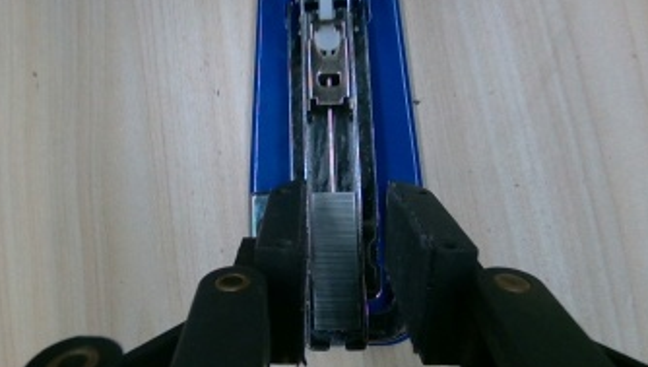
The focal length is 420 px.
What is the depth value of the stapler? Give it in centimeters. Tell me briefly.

From the viewpoint of this photo, the stapler is 13.8 cm away.

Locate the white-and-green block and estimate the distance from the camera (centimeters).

No white-and-green block in view, so I can't say.

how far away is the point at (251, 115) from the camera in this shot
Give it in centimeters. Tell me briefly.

In camera coordinates, the point at (251, 115) has a depth of 15.3 cm.

